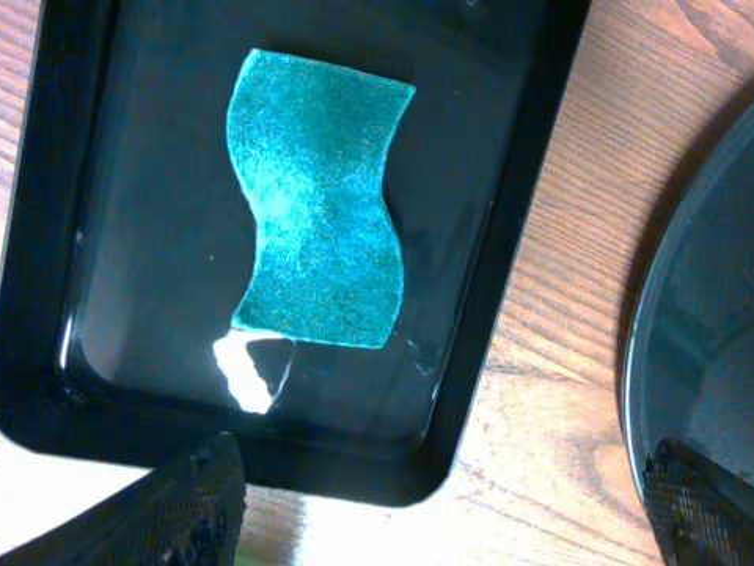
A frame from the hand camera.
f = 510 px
Compared with the jaws, the rectangular black tray seen at (129, 249) is further to the left in the image.
In the image, the sideways direction away from the green sponge for the gripper is right.
The green sponge is the target; the vertical direction the rectangular black tray seen at (129, 249) needs to travel in the image is up.
